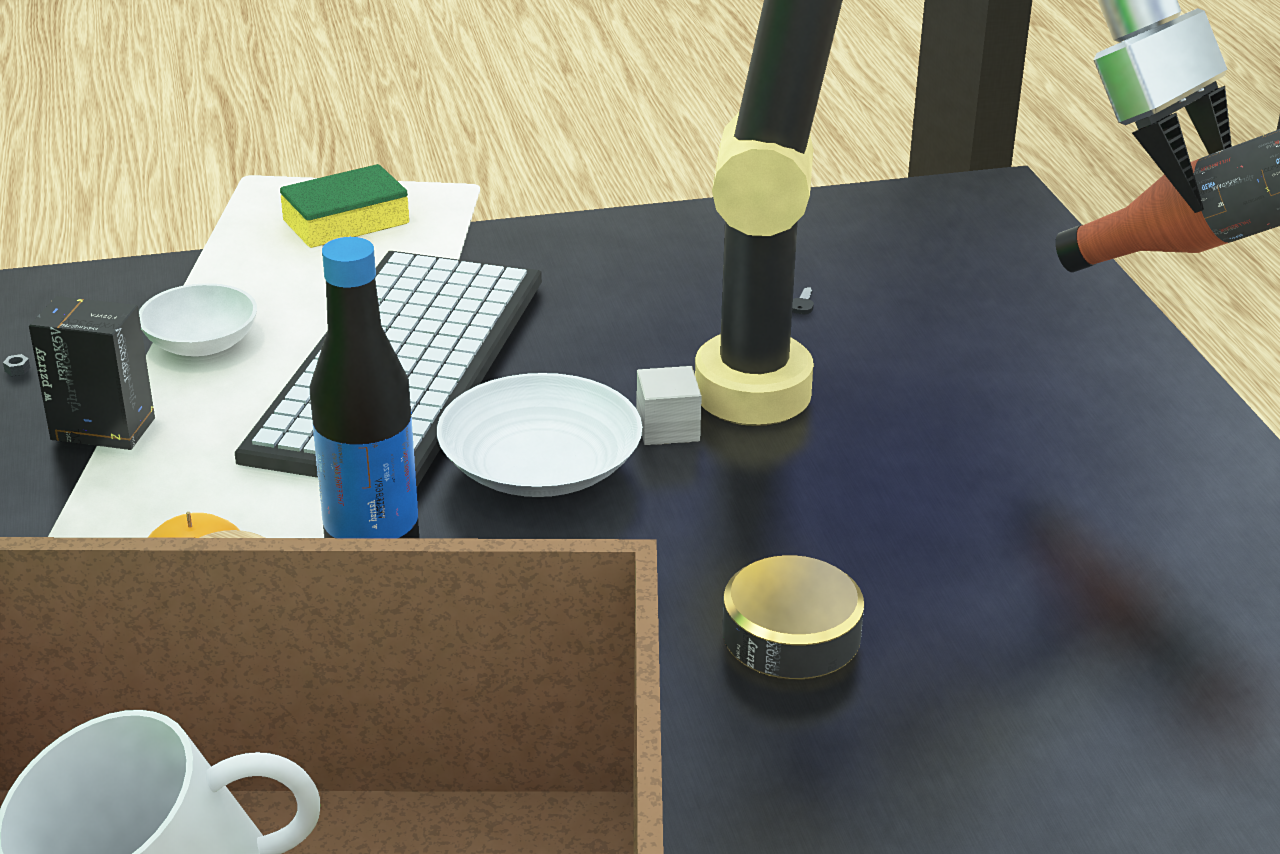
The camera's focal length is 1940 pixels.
* **camera-to-nut at pixel (x=16, y=365) distance:** 1.4m.
* **which farther the bottle at pixel (x=1172, y=223) vs the bowl at pixel (x=198, y=318):** The bowl.
* **the can at pixel (x=792, y=617) z-depth:** 1.2m.
* **the surface at (x=303, y=559) distance to camera:** 1.0m.
* **3D distance between the surface at (x=303, y=559) and the bowl at pixel (x=198, y=318):** 0.6m.
